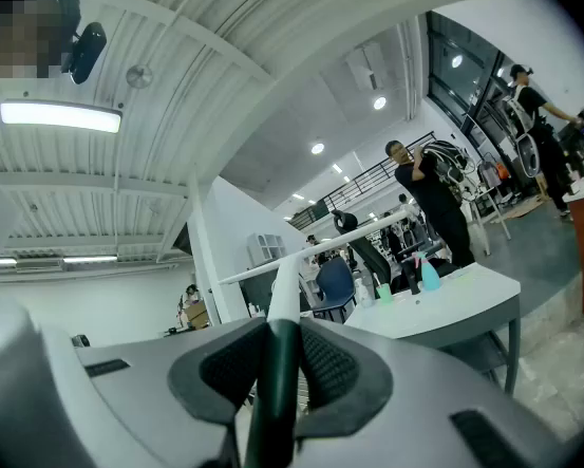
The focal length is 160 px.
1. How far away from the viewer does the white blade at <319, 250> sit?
16.6 centimeters
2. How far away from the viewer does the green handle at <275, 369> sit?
7.9 centimeters
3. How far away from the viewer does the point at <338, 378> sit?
5.9 centimeters
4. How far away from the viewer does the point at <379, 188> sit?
463.1 centimeters
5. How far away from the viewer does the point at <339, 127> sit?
423.7 centimeters
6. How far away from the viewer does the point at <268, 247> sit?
293.4 centimeters
